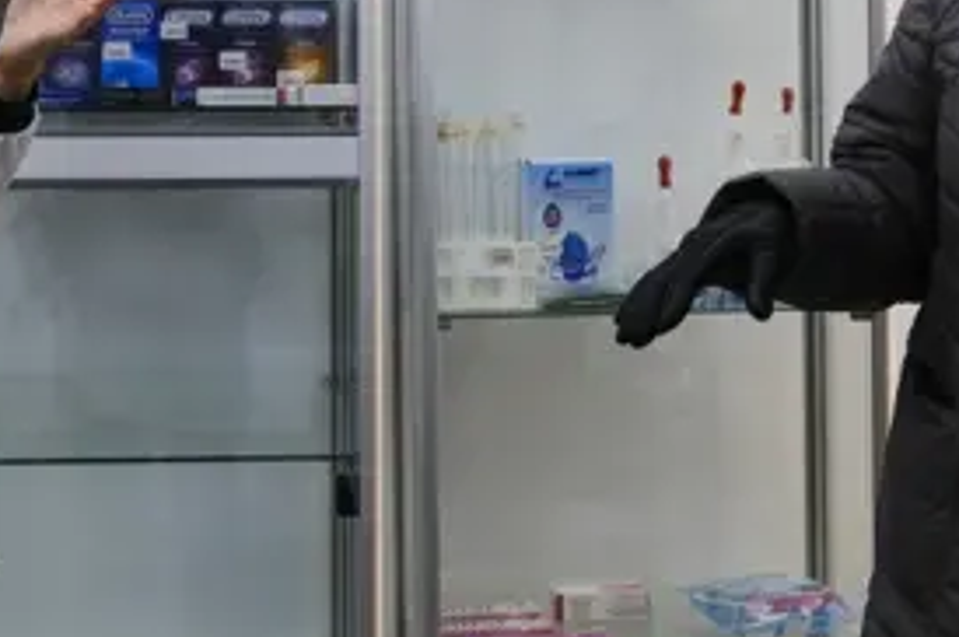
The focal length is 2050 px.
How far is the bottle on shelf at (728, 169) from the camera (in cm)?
261.7
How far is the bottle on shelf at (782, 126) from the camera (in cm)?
258.2
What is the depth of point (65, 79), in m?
2.434
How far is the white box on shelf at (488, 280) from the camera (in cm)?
237.3
